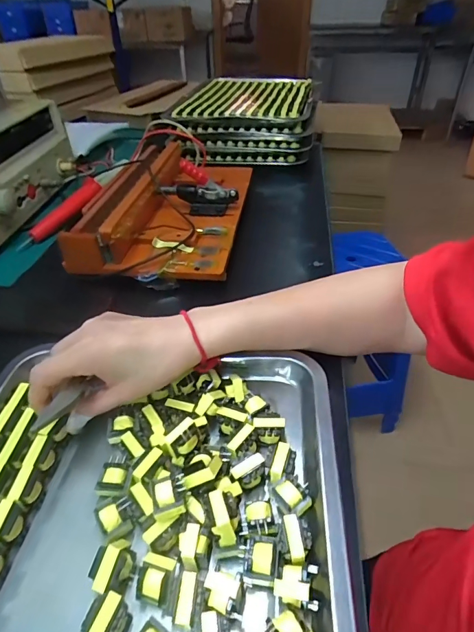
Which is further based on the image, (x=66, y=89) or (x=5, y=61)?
(x=66, y=89)

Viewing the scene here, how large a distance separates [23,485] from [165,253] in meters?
0.299

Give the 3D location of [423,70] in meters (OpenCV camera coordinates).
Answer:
(0.947, -1.248, 1.984)

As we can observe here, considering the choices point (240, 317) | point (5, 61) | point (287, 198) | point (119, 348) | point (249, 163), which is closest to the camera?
point (119, 348)

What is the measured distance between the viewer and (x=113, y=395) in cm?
30.4

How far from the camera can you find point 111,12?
2188 millimetres

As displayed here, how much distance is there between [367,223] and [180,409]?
0.986 m

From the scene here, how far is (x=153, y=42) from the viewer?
217.6 centimetres

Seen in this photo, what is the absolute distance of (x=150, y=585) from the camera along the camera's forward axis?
226 mm

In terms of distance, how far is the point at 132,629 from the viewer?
0.223 m

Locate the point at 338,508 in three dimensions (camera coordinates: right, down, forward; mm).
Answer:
(67, 128, 260)

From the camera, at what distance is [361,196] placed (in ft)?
3.560

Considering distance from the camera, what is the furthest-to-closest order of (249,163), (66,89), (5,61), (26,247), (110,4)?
(110,4) > (66,89) > (5,61) > (249,163) > (26,247)

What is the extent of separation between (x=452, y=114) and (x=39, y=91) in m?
2.157

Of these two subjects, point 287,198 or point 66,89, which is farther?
point 66,89

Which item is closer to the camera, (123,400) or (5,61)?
(123,400)

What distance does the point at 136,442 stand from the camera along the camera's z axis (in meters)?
0.298

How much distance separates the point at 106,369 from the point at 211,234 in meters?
0.289

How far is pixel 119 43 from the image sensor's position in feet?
7.728

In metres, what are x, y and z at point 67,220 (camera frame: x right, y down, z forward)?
(-0.270, -0.152, 0.623)

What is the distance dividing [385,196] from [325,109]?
0.288 meters

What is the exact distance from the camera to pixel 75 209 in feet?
2.053

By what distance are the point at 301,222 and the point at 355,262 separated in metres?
0.363
